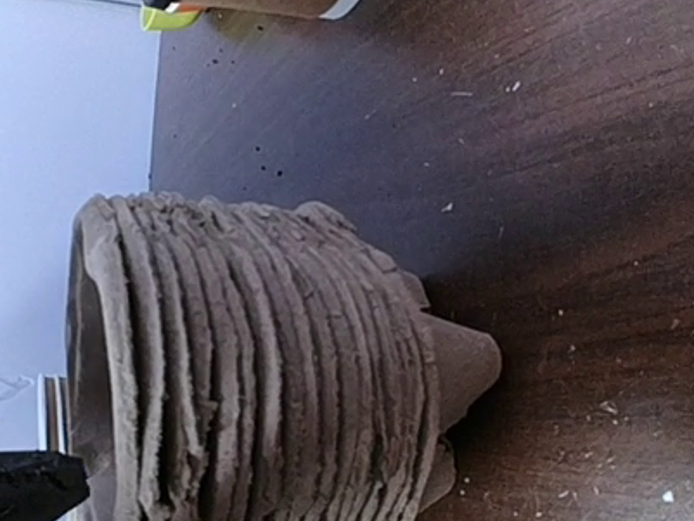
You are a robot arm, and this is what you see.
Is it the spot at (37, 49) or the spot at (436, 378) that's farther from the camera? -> The spot at (37, 49).
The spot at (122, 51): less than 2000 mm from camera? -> Yep.
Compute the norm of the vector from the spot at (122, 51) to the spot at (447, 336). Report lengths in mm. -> 703 mm.
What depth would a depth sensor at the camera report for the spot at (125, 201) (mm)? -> 139 mm.
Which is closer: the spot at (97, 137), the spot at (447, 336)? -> The spot at (447, 336).
